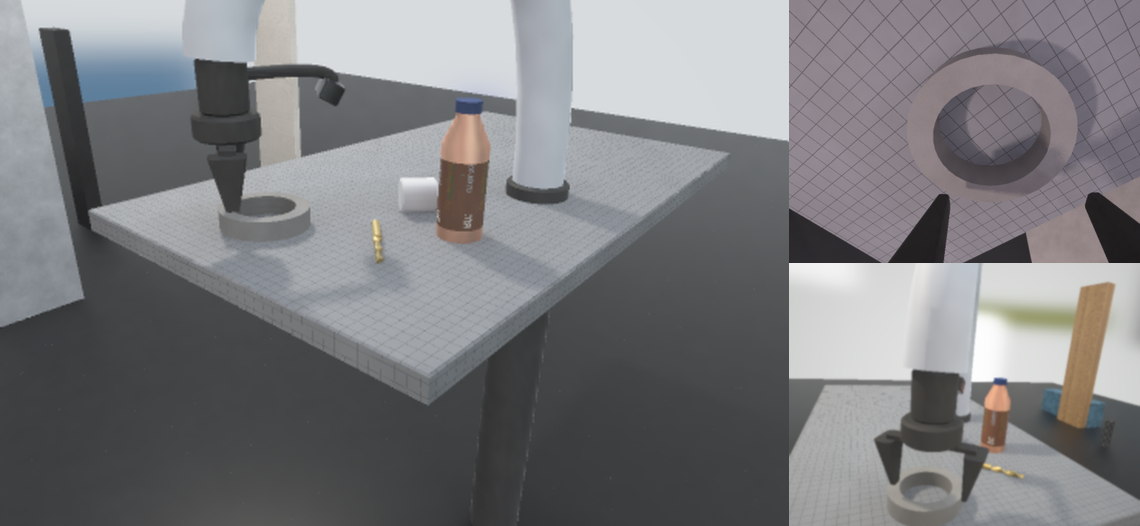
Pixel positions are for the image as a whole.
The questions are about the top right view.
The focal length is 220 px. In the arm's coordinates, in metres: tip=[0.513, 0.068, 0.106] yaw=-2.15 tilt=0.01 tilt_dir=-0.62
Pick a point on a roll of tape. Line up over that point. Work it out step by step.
Roll of tape: at (1009, 173)
Where the gripper would land: (1014, 181)
Gap right in the image ≈ -0.002 m
Gap up in the image ≈ 0.000 m
Image right, in the arm's axes = (cos(yaw), sin(yaw)) = (cos(-2.15), sin(-2.15)) = (-0.547, -0.837)
Image up, in the arm's axes = (-sin(yaw), cos(yaw)) = (0.837, -0.547)
Move = gap right × image right + gap up × image up = -0.002 × (-0.547, -0.837) + 0.000 × (0.837, -0.547) = (0.001, 0.002) m
Goal = tip + move = (0.513, 0.068) + (0.001, 0.002) = (0.514, 0.070) m
Length of the move = √(0.001² + 0.002²) = 0.002 m
Lined up before the move (within 0.02 m)? 0.002 < 0.02, so yes
